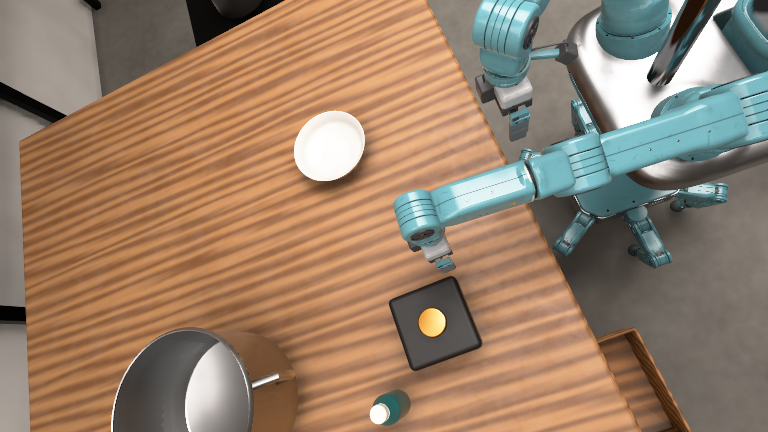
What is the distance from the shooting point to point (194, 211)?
1273mm

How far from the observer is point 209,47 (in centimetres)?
143.3

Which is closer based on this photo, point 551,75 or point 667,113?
point 667,113

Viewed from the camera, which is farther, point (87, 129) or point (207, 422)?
point (87, 129)

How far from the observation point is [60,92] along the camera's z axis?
2.490 m

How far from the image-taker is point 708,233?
1.687m

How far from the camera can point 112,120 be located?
1464 millimetres

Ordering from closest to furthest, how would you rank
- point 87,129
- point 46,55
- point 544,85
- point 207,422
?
point 207,422 → point 87,129 → point 544,85 → point 46,55

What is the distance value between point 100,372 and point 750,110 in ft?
5.244

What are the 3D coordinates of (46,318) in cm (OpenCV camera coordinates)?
(-101.9, 31.0, 131.5)

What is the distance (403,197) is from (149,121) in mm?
1103

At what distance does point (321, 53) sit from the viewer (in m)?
1.302

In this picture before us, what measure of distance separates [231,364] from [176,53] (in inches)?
92.04

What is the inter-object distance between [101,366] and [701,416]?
1963 mm

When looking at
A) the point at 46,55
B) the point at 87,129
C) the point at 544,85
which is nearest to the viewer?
the point at 87,129

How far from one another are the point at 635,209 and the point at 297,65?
4.122 feet

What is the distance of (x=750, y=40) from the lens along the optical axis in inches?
35.70

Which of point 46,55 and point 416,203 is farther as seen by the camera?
point 46,55

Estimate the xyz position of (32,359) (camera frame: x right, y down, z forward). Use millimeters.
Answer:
(-1040, 424, 1288)

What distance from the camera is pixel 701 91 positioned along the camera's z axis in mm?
833

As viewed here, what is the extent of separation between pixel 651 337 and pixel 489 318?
105.1 cm

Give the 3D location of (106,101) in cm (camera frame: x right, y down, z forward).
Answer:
(-95.4, -39.4, 149.7)

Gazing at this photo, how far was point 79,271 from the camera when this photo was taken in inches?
52.31
